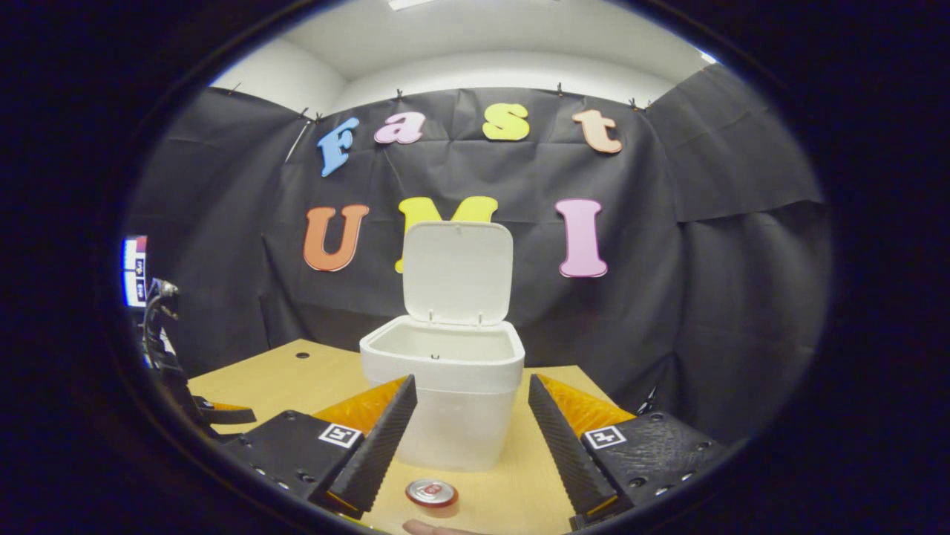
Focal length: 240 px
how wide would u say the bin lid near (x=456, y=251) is 0.194 m
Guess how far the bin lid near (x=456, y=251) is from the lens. 0.412 m
